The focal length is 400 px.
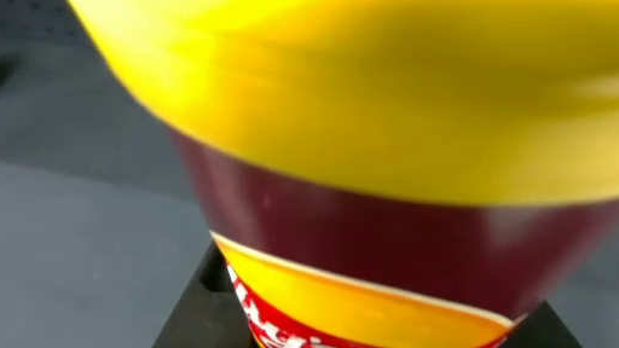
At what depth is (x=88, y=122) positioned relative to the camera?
333 millimetres

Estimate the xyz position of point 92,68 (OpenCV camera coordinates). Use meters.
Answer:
(-0.208, -0.101, 0.390)

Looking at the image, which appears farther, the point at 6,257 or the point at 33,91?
the point at 33,91

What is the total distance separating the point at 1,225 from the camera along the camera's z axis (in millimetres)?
257

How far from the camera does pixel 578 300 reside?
0.803 ft

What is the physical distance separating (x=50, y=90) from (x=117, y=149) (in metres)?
0.110

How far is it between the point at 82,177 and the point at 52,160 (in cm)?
3.2

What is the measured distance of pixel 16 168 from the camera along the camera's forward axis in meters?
0.293

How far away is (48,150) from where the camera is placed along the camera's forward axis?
12.13 inches

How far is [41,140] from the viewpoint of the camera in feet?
1.034

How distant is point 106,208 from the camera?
0.892ft

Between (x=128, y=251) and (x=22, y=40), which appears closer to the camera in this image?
(x=128, y=251)

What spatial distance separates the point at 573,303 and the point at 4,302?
1.096ft

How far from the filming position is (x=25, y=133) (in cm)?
32.0

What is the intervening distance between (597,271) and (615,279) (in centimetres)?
1.1

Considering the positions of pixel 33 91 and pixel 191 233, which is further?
pixel 33 91

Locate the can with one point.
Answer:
[388,249]

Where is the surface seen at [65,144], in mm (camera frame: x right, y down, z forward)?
(-189, -23, 314)
